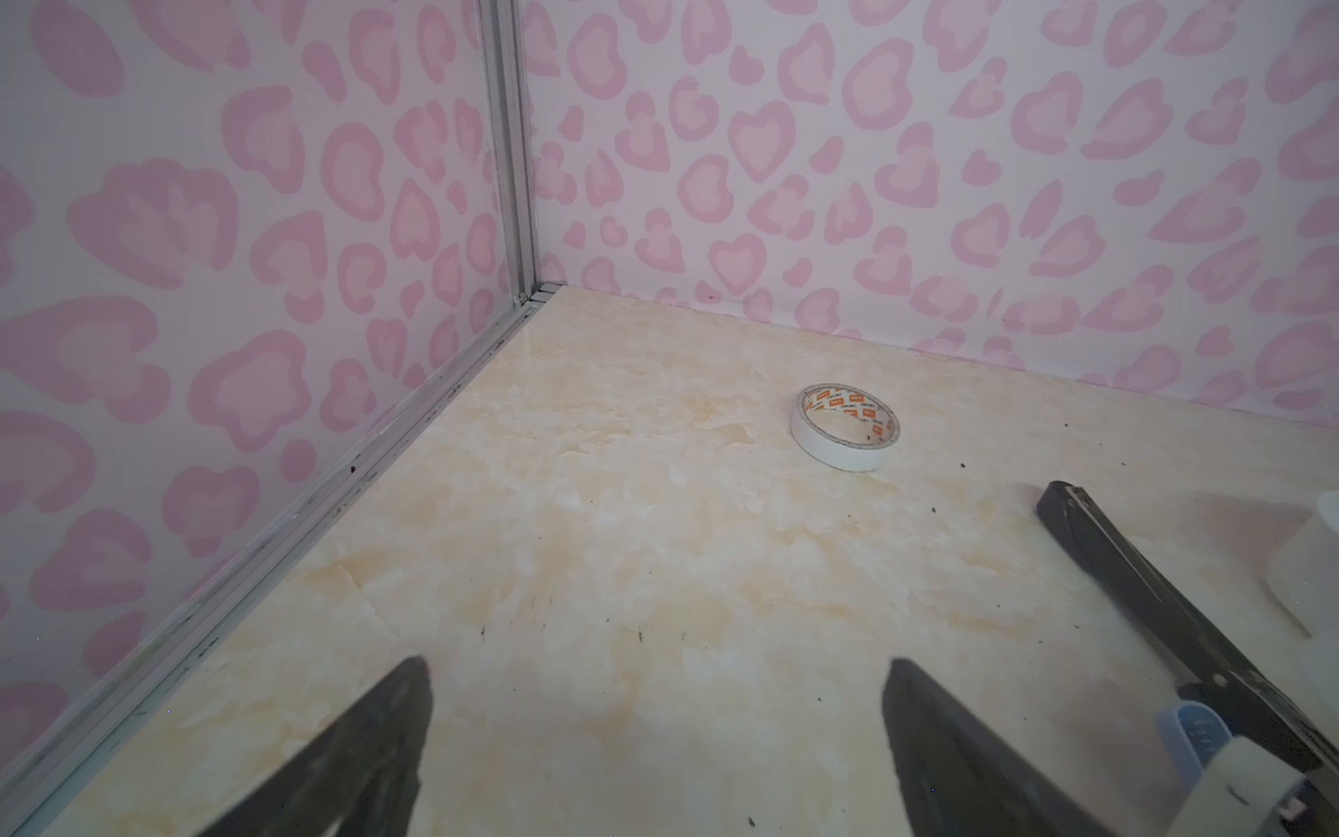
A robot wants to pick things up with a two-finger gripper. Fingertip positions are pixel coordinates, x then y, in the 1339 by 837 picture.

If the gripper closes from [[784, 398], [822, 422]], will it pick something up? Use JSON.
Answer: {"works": true}

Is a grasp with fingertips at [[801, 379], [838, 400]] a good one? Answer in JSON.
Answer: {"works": false, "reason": "finger_hits_object"}

